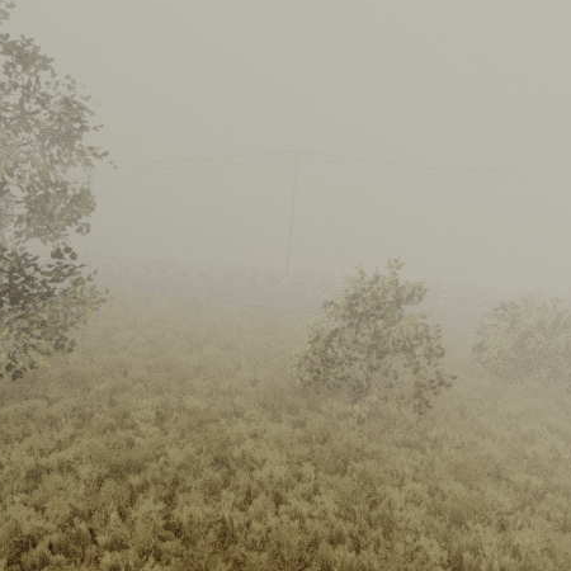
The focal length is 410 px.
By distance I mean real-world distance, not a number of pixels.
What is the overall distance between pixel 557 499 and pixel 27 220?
12.1 meters

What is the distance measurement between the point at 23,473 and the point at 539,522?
7.92 meters

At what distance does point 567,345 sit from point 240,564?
1183 centimetres

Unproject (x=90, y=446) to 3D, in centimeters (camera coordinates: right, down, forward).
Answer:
(-340, 284, 708)

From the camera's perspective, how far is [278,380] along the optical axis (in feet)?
38.6

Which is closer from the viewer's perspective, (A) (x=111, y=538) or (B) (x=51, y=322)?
(A) (x=111, y=538)

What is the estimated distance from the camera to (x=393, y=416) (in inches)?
361

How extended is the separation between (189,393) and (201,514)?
4850 mm

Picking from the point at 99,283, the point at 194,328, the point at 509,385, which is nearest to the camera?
the point at 509,385

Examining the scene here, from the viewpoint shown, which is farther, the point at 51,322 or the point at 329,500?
the point at 51,322

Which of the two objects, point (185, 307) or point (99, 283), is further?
point (99, 283)

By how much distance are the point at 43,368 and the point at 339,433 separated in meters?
8.75

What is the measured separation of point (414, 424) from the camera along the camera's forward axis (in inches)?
344

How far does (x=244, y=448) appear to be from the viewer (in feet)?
24.1

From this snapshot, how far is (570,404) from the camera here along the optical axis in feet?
35.3

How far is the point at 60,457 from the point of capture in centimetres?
670

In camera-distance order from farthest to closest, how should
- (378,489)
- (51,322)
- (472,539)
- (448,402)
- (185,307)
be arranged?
(185,307) → (448,402) → (51,322) → (378,489) → (472,539)

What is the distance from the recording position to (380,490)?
6302 mm

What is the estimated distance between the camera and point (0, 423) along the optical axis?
8.17 metres

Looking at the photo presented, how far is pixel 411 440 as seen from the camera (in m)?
8.44

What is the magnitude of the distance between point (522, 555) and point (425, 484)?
176 cm

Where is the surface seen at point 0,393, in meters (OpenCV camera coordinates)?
(-6.80, 2.65, 9.89)

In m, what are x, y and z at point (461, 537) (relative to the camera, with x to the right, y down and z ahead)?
(2.49, 3.57, 5.34)
